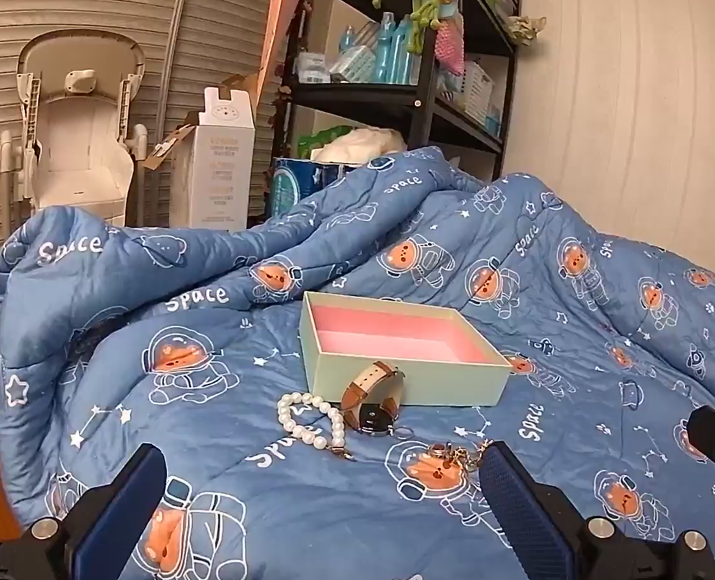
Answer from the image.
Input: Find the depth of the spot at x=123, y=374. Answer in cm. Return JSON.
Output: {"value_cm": 28.3}
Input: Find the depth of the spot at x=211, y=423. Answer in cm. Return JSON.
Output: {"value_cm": 26.0}
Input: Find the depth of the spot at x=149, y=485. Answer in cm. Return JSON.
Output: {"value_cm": 8.4}
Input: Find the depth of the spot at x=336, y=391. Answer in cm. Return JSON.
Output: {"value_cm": 33.2}
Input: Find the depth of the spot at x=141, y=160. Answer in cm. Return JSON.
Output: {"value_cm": 118.5}
